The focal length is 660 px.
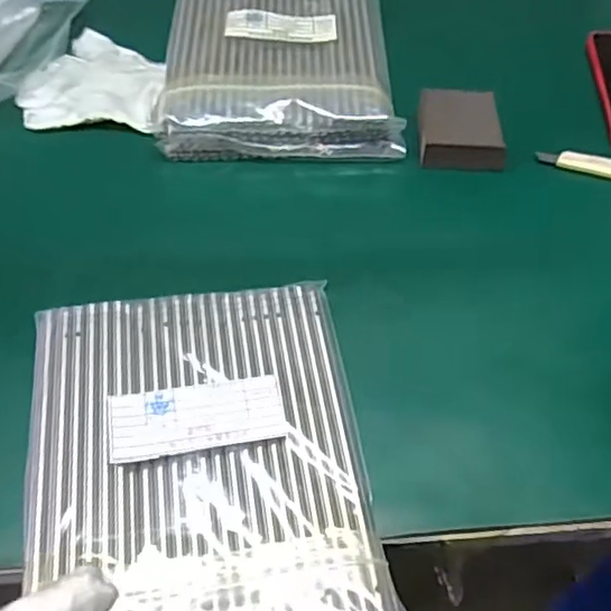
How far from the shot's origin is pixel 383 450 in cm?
38.2

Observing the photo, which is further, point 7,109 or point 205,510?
point 7,109

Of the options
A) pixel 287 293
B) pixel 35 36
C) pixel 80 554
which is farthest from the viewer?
pixel 35 36

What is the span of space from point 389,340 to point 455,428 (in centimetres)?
7.4

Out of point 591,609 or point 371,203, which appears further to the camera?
point 591,609

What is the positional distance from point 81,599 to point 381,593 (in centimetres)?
19.3

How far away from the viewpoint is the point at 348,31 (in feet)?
1.89

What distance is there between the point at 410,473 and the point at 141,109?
1.225ft

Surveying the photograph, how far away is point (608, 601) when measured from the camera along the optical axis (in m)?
0.82

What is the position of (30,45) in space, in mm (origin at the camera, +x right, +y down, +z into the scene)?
(-254, -239, 631)

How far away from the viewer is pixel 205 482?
0.36 metres

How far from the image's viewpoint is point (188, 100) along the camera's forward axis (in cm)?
51.8

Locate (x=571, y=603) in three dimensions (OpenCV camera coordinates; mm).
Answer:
(384, 430, 924)

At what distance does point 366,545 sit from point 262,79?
0.37 metres

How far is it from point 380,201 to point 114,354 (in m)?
0.24

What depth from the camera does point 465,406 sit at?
1.322 feet

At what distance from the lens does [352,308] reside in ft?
1.47

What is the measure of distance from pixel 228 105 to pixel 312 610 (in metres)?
0.37

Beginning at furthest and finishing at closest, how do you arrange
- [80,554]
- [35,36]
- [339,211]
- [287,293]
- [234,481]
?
[35,36] → [339,211] → [287,293] → [234,481] → [80,554]

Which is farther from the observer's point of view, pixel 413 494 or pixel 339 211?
pixel 339 211

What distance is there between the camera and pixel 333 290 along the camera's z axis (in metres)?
0.46

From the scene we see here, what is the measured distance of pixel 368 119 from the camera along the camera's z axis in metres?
0.51

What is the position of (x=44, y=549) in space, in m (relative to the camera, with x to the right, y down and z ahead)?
(-0.134, 0.126, 0.333)
